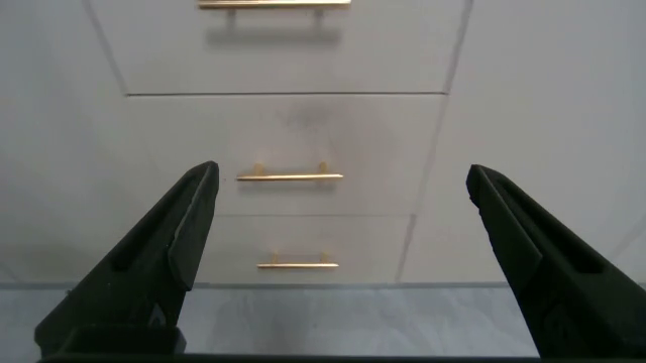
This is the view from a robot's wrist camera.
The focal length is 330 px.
Q: Camera distance of the drawers at pixel (283,131) in inches?
A: 17.8 inches
Q: Camera distance of pixel (91,225) in inches?
A: 23.4 inches
Q: Camera distance of pixel (443,264) in inches?
A: 28.2 inches
Q: Camera distance of pixel (517,82) in inches?
A: 16.4 inches
